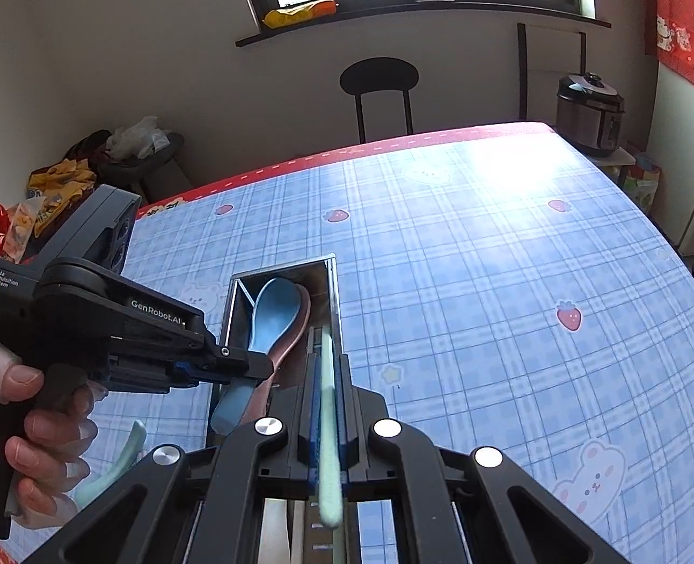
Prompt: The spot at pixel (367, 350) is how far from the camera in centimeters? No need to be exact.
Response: 26

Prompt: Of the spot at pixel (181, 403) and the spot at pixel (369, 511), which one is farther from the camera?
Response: spot at pixel (181, 403)

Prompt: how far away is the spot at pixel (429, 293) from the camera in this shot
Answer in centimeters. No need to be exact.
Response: 28

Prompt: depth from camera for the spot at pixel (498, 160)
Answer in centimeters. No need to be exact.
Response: 41

